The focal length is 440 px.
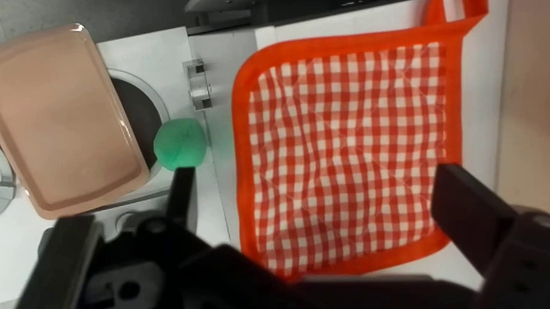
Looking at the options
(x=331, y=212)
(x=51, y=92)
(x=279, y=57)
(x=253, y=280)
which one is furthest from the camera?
(x=51, y=92)

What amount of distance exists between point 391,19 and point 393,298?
0.426 feet

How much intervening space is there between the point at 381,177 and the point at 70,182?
0.450m

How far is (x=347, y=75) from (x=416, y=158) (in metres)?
0.051

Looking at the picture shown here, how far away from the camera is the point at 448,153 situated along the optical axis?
0.664 feet

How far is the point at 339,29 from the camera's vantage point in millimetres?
180

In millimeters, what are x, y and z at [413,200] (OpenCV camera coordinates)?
(62, 21, 205)

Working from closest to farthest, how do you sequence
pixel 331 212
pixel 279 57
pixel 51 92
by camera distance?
pixel 279 57
pixel 331 212
pixel 51 92

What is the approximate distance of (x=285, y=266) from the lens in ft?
0.639

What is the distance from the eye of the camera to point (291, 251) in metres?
0.194

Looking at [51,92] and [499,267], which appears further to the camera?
[51,92]

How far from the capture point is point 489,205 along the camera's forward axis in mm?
127

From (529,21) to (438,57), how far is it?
3.8 cm

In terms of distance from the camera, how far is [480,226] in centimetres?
13.1

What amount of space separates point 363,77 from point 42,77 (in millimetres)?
442

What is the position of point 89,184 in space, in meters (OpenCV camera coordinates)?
(-0.235, 0.039, 0.536)

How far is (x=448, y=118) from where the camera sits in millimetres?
198

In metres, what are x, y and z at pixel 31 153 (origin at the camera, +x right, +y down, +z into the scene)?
(-0.298, 0.000, 0.510)

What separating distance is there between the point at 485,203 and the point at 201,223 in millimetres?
490

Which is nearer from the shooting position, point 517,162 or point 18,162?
point 517,162

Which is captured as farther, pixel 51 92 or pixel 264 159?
pixel 51 92

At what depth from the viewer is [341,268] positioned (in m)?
0.200

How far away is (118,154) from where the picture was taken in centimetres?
53.4
